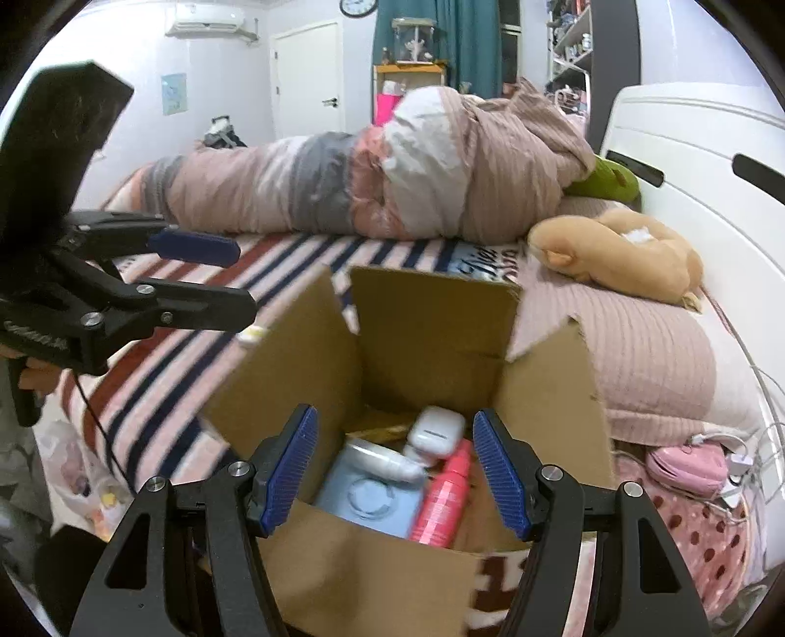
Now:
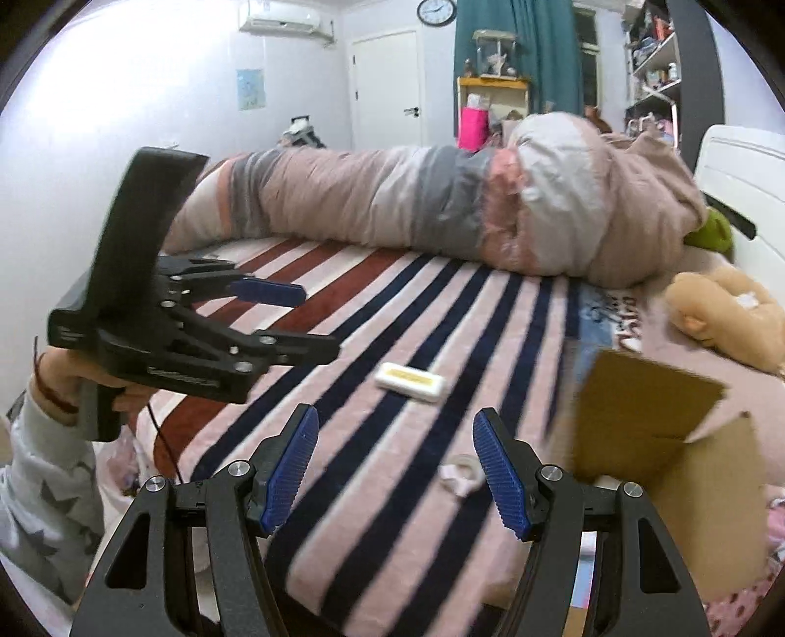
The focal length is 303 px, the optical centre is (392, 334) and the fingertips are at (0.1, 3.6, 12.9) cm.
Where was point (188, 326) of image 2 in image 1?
[69, 278]
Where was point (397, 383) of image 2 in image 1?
[255, 341]
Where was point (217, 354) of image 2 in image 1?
[74, 305]
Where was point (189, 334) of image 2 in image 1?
[66, 288]
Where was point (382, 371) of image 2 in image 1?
[245, 333]
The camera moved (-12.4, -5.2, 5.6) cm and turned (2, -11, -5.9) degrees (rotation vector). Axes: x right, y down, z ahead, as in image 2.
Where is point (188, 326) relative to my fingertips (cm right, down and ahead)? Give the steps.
In image 1: (69, 278)
Lens distortion: too large to triangulate
Estimated depth ≈ 13.1 cm
Right of the camera ≈ -10.6 cm
Down from the camera ≈ -0.4 cm
Offset = (right, down, depth) − fingertips = (-10.6, -0.4, 13.1) − (0.1, 3.6, 12.9) = (-10.7, -4.0, 0.2) cm
Between the fingers? no
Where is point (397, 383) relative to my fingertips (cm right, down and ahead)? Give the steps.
In image 1: (255, 341)
Lens distortion: too large to triangulate
Estimated depth ≈ 37.0 cm
Right of the camera = (x − centre x) × depth ÷ focal length = (397 − 392) × 37.0 ÷ 303 = 0.6 cm
Down from the camera = (y − centre y) × depth ÷ focal length = (383 − 334) × 37.0 ÷ 303 = 6.0 cm
Offset = (right, down, depth) − fingertips = (0.6, 6.0, 37.0) − (0.1, 3.6, 12.9) = (0.5, 2.4, 24.1) cm
Between the fingers? no
